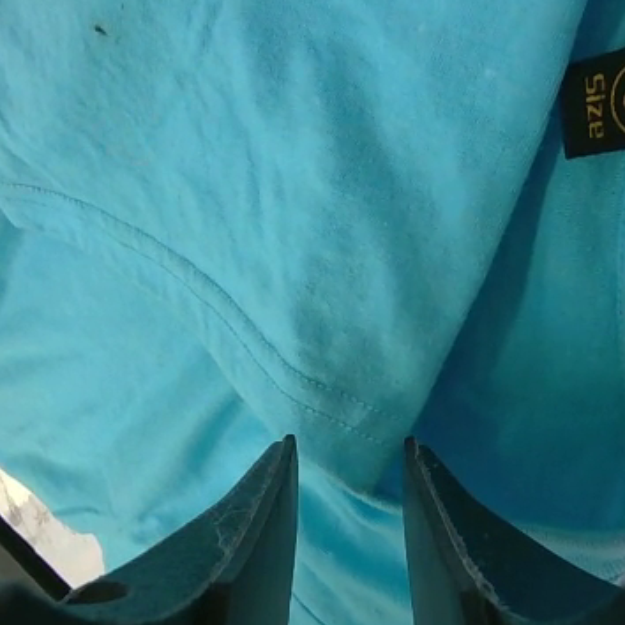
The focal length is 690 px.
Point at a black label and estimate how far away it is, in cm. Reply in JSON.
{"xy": [609, 90], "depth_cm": 11.5}
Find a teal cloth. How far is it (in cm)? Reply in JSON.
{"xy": [161, 209], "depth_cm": 19.0}
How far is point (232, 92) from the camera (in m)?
0.157
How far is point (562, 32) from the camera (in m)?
0.113
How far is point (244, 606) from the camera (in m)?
0.083
